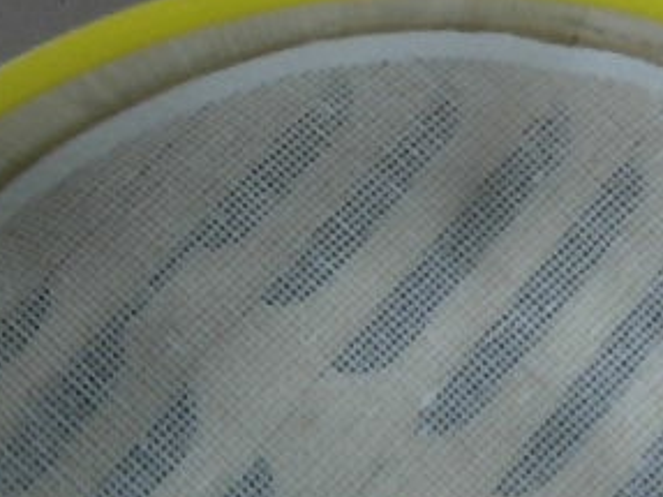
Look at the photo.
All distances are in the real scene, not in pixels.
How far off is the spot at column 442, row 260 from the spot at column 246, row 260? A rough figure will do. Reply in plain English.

About 0.03 m apart.

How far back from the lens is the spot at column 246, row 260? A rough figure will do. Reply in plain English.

Approximately 0.18 m.

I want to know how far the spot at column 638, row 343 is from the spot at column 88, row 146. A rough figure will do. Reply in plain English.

I'd say 0.09 m.

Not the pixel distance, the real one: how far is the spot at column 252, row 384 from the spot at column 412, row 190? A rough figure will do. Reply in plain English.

Straight line: 0.04 m.

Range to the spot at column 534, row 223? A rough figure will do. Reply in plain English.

Depth: 0.18 m.

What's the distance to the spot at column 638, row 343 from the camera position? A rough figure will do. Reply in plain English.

0.18 m.

